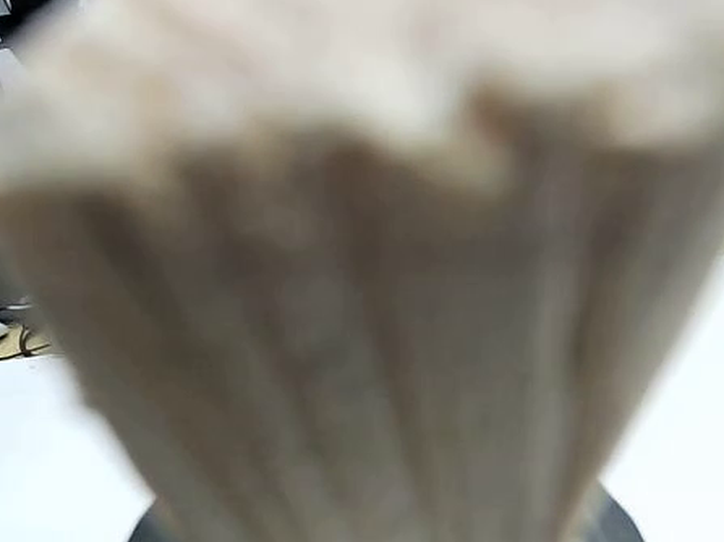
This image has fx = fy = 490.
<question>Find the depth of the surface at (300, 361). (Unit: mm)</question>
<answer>44 mm.</answer>
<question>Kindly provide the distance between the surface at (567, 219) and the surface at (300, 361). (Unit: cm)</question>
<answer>2.6 cm.</answer>
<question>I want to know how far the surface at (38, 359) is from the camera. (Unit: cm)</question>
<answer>45.6 cm.</answer>
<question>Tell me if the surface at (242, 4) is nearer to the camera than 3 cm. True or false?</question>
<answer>False.</answer>
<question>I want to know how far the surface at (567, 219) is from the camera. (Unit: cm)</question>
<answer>4.1 cm.</answer>
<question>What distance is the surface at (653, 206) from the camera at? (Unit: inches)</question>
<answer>1.6 in.</answer>
